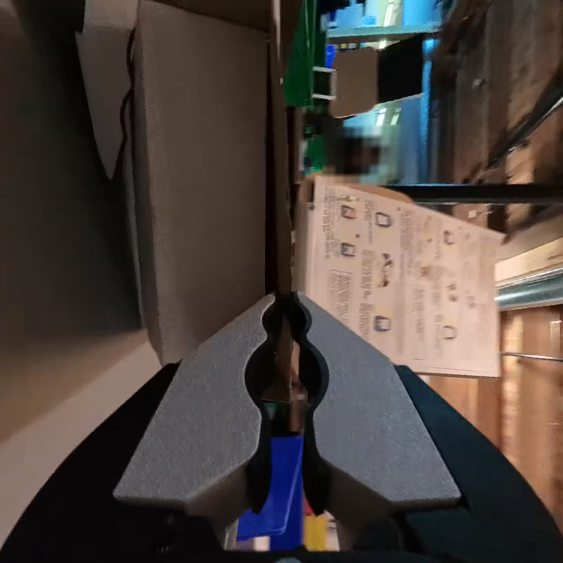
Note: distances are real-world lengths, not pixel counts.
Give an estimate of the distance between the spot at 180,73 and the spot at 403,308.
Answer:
Just about 52.5 cm.
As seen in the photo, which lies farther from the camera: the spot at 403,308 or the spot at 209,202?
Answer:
It would be the spot at 403,308.
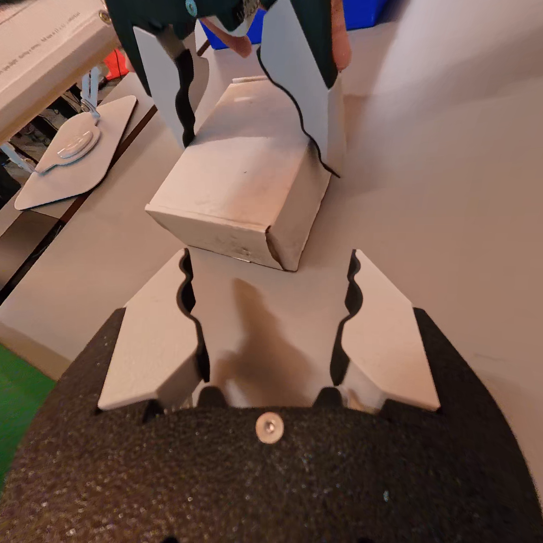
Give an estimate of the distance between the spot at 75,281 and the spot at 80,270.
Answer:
Just about 1.3 cm.
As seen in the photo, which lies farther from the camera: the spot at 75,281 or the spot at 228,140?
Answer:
It would be the spot at 75,281.
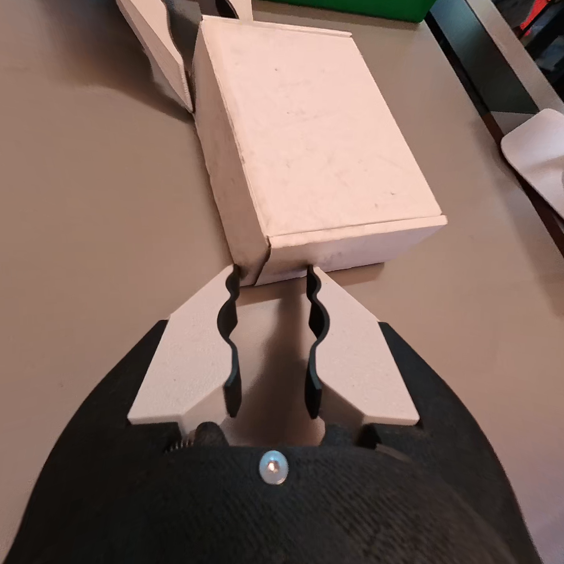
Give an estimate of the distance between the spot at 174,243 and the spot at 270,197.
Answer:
Just about 7.2 cm.
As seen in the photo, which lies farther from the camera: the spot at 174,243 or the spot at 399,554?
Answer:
It would be the spot at 174,243.
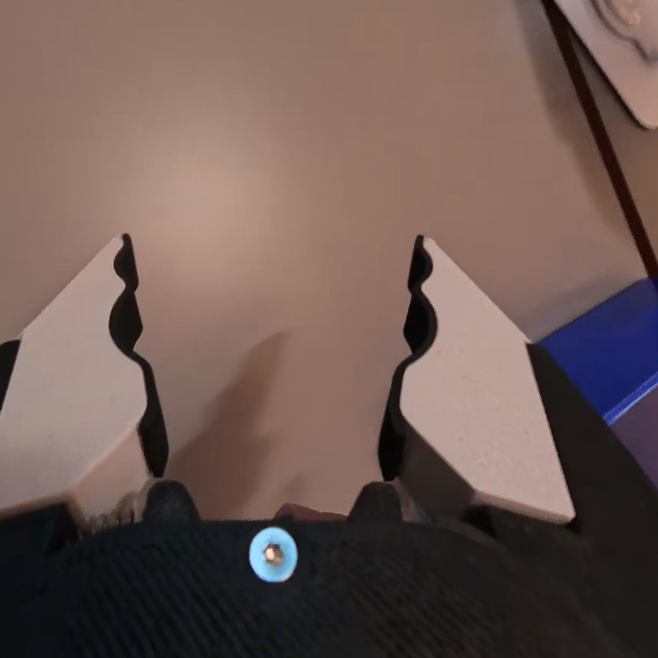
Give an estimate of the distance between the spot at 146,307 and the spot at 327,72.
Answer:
Just about 18.4 cm.
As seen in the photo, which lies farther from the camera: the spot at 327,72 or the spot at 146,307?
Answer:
It would be the spot at 327,72.
